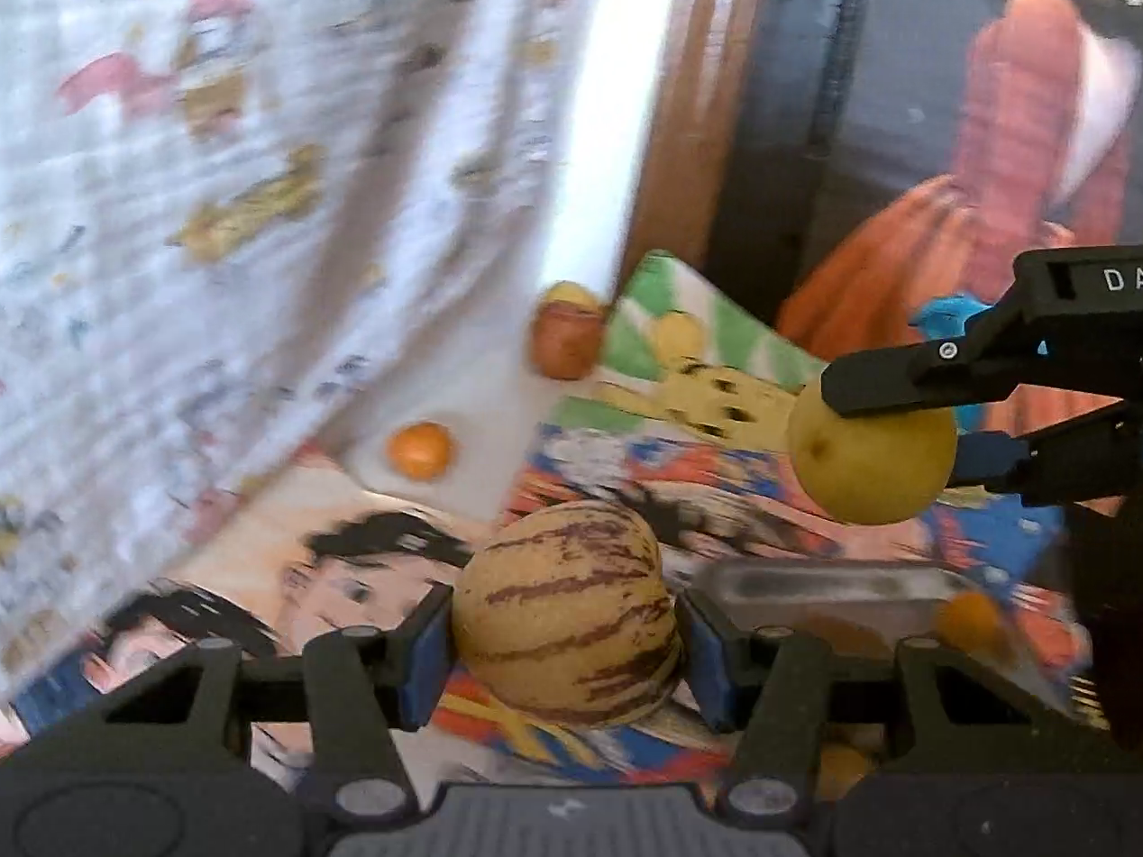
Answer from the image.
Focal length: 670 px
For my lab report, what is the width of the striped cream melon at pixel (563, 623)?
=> 4.3 cm, roughly.
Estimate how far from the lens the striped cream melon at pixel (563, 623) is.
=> The camera is 11.9 cm from the striped cream melon at pixel (563, 623).
